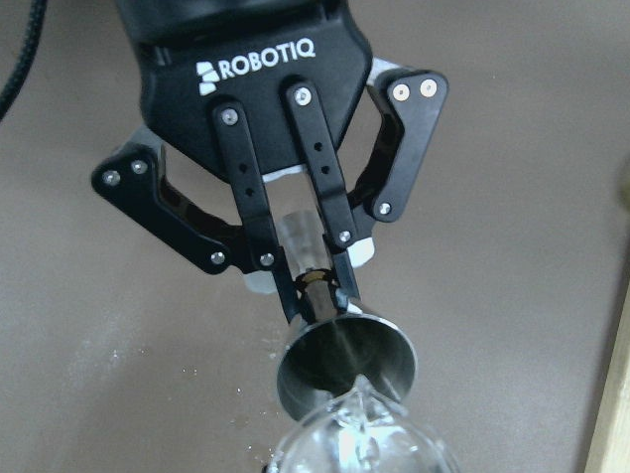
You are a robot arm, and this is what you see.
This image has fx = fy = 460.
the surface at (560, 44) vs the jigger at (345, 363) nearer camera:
The jigger at (345, 363)
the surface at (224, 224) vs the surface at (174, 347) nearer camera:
The surface at (224, 224)
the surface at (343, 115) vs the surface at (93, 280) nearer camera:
The surface at (343, 115)
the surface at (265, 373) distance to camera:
0.345 m
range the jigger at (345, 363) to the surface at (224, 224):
0.070 m
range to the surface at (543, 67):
0.357 m
